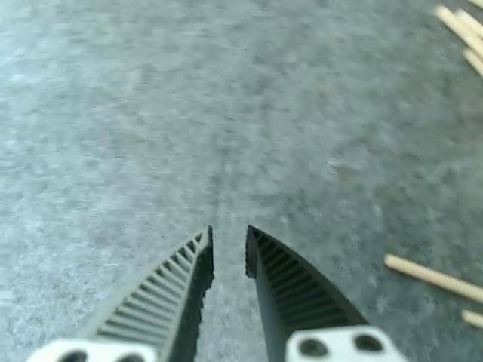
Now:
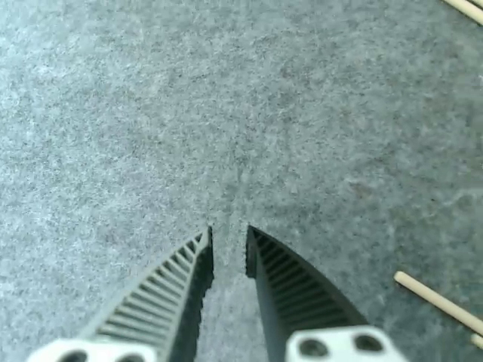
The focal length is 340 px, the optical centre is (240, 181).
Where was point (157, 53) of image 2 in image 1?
[128, 50]
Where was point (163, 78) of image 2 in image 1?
[137, 75]
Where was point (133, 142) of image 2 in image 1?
[114, 143]
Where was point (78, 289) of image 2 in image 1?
[75, 292]
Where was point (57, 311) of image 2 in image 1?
[57, 315]
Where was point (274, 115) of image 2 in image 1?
[251, 103]
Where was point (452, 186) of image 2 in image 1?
[435, 161]
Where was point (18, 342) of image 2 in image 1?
[21, 347]
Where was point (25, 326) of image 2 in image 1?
[27, 332]
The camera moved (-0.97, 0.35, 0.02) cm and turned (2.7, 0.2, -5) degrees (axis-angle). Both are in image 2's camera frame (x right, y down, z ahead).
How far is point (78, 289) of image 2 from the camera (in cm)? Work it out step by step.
In image 1: (75, 292)
Lens distortion: small
Without the rotation = (75, 292) rotated by (-2.7, -0.2, 5) degrees = (61, 295)
Parallax in x = 61 - 78 = -17 px
Pixels from centre = 61 - 240 = -179 px
Depth = (focal length · move right - pixels from centre · move ahead) / parallax = (340 · (-0.97) - (-179) · 0.02) / (-17) = (-329.8 - (-3.58)) / (-17) = -326.22 / (-17) = 19.2 cm
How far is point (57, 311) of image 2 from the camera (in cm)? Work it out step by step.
In image 1: (57, 315)
Lens distortion: small
Without the rotation = (57, 315) rotated by (-2.7, -0.2, 5) degrees = (40, 317)
Parallax in x = 40 - 57 = -17 px
Pixels from centre = 40 - 240 = -200 px
Depth = (focal length · move right - pixels from centre · move ahead) / parallax = (340 · (-0.97) - (-200) · 0.02) / (-17) = (-329.8 - (-4)) / (-17) = -325.8 / (-17) = 19.2 cm
